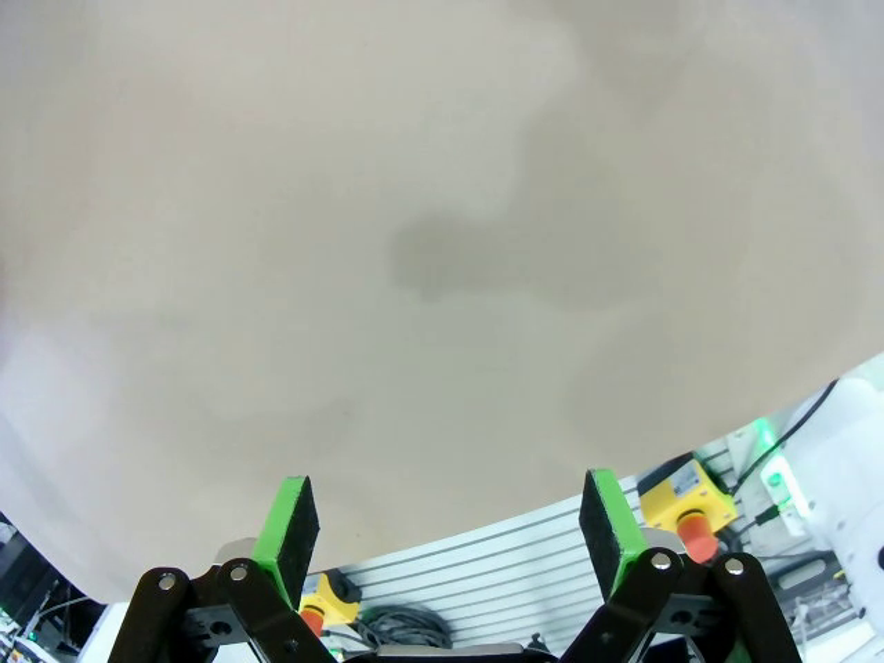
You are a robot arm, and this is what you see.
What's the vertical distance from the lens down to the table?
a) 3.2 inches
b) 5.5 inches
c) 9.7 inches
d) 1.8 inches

c

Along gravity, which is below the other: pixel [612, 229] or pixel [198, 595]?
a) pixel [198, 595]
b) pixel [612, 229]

b

